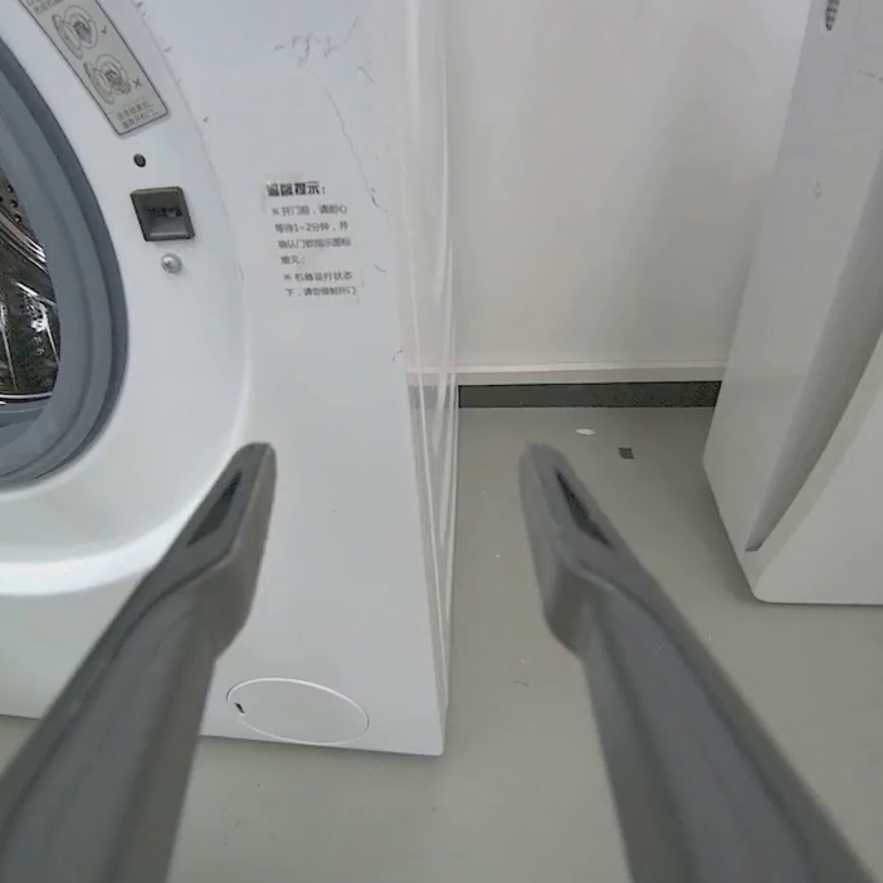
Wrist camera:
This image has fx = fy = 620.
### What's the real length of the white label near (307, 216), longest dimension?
0.047 m.

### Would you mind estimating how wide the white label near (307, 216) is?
0.032 m.

